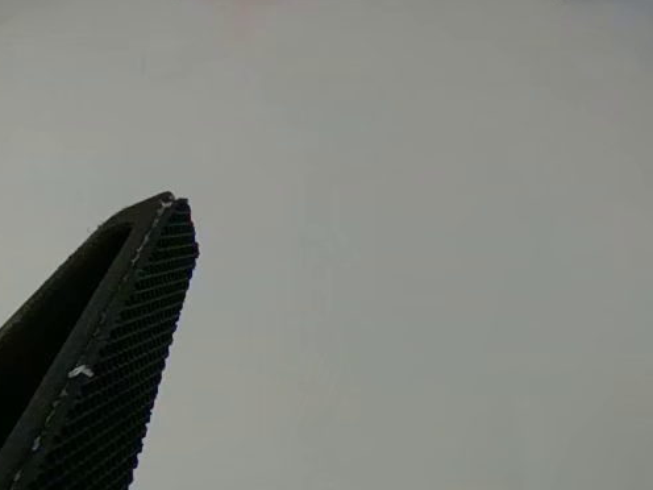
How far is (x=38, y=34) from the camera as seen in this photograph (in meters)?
0.505

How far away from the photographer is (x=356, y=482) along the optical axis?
9.96 inches

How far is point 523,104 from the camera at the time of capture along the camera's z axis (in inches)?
16.16

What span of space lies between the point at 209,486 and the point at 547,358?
11.5 cm

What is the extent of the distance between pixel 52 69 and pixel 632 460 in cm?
35.9

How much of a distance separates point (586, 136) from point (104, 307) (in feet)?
1.055

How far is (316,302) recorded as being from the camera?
31.5cm

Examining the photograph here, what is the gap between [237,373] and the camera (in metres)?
0.292

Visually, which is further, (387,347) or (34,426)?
(387,347)

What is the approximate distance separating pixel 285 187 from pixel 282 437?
0.434 feet

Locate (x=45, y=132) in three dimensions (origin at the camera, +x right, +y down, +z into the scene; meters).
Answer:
(-0.128, -0.052, 0.422)

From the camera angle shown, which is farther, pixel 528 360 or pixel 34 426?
pixel 528 360

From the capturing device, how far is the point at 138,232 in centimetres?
11.6

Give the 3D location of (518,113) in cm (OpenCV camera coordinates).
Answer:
(9.3, -6.3, 40.4)

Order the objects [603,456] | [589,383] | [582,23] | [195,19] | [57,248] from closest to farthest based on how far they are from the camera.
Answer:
[603,456] → [589,383] → [57,248] → [582,23] → [195,19]

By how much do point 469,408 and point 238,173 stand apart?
163 millimetres

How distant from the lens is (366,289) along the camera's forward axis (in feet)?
1.040

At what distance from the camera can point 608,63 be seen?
43.5cm

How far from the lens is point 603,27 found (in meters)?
0.468

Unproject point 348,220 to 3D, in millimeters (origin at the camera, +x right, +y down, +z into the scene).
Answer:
(10, -10, 351)

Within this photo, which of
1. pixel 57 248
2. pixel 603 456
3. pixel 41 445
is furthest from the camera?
pixel 57 248

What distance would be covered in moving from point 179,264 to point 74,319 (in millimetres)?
22
